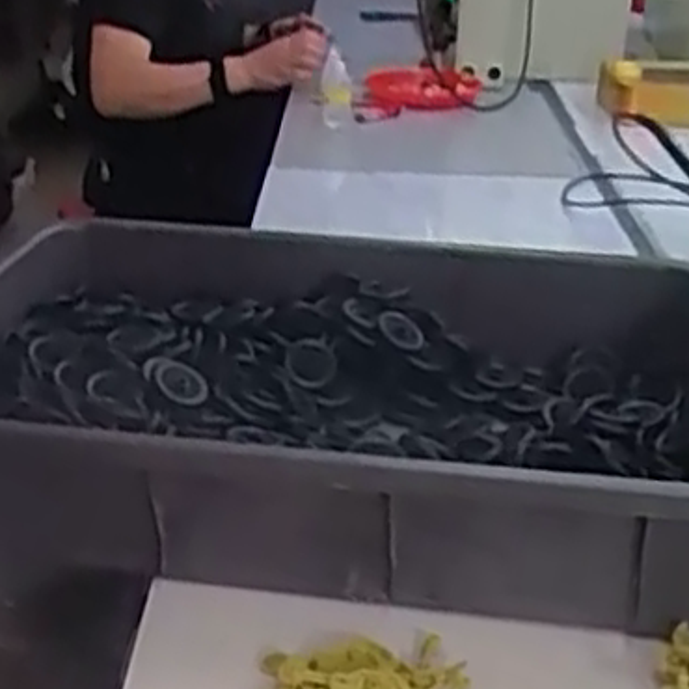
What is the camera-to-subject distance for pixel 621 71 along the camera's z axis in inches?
71.04

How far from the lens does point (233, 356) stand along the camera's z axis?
2.707ft

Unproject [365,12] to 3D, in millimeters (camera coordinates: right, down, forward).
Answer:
(43, -687, 2564)

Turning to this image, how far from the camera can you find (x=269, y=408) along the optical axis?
0.79 m

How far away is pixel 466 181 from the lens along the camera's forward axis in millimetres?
1469

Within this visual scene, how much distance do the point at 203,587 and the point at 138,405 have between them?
0.432ft

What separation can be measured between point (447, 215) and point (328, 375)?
66.4 centimetres

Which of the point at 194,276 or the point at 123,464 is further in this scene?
the point at 194,276

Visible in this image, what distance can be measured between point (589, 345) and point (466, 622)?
0.31m

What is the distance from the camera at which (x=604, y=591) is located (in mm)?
637

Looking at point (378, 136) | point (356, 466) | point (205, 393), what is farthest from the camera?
point (378, 136)

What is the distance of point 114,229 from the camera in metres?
0.94

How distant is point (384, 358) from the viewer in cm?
86.7

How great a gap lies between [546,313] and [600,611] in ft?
1.04

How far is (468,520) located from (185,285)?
0.37 m

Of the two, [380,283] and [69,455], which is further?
[380,283]

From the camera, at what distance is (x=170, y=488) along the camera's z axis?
24.57 inches

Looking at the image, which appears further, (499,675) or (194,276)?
(194,276)

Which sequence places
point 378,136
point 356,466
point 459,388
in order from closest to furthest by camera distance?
point 356,466 < point 459,388 < point 378,136

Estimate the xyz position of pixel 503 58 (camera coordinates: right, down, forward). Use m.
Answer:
(0.245, -0.439, 1.910)

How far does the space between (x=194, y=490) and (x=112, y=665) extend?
0.32 meters

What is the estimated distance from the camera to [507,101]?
6.223 ft

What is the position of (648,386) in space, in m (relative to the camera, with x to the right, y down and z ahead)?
(0.213, 0.030, 0.857)
